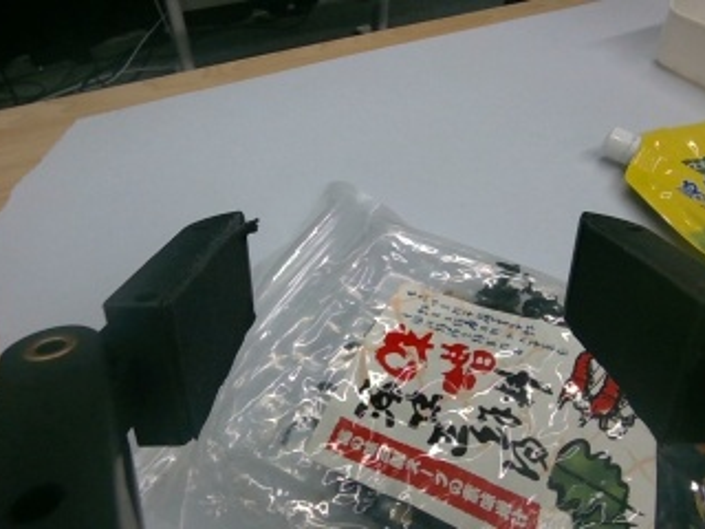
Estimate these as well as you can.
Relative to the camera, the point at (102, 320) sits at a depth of 244 mm.
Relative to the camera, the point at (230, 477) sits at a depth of 193 mm.
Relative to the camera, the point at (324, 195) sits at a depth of 309 mm.
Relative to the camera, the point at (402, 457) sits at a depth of 178 mm.
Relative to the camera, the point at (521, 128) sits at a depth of 367 mm.
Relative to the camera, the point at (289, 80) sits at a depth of 410 mm.
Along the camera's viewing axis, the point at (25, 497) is 49 mm out.
